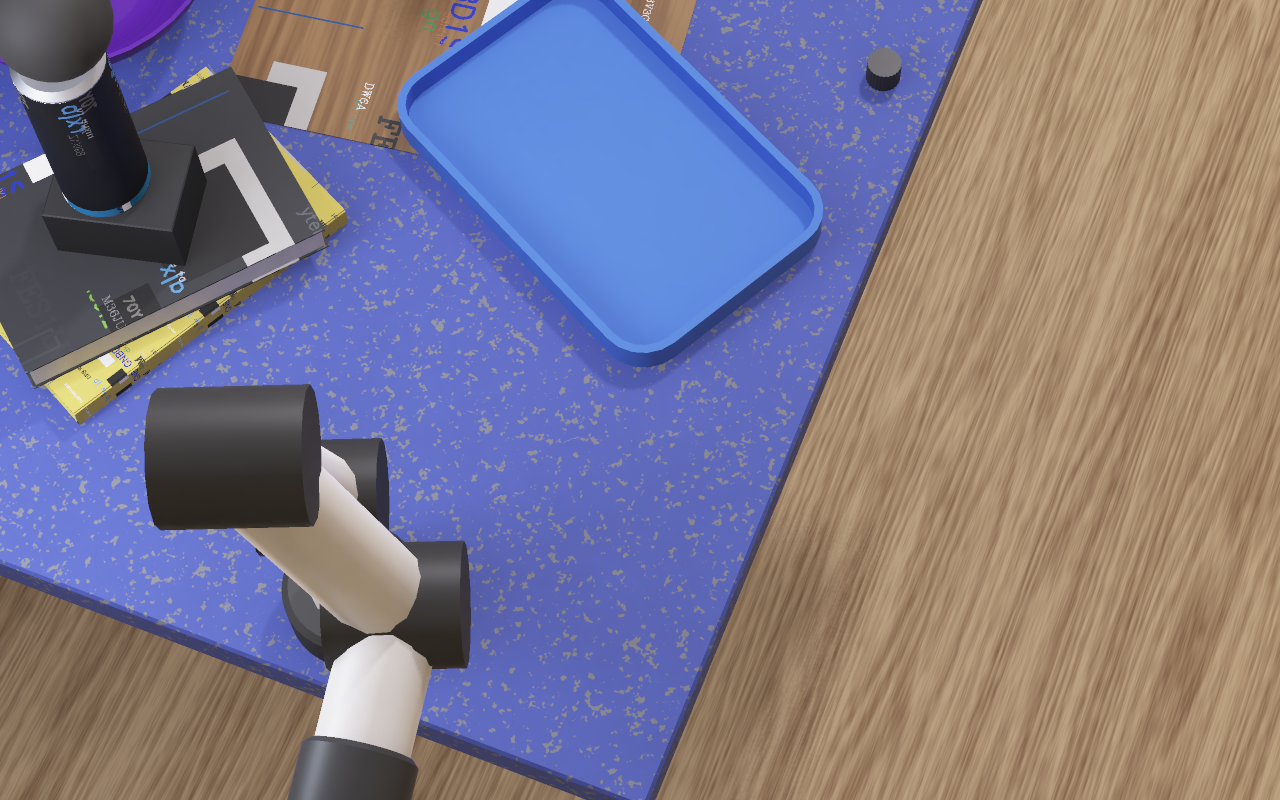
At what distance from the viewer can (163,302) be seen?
1551 mm

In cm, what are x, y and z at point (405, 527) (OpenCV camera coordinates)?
(-13.8, 7.5, 152.5)

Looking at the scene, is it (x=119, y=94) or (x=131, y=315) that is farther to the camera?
(x=131, y=315)

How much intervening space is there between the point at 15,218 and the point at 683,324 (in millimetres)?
411

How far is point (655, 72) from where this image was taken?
5.418 feet

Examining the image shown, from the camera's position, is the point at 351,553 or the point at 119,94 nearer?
the point at 351,553

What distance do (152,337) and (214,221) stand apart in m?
0.08

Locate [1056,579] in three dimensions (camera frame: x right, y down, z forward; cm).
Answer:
(37.8, 16.3, 235.6)

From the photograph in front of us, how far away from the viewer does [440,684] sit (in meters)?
1.48

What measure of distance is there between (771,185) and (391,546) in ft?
1.69

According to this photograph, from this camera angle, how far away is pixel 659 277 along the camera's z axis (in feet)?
5.21

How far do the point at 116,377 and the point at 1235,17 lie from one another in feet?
4.74

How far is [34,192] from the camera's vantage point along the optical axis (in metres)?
1.59

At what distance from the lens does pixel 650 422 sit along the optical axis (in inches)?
61.03

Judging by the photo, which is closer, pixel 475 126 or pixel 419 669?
pixel 419 669

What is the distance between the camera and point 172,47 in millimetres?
1673

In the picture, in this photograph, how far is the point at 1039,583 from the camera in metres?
2.35
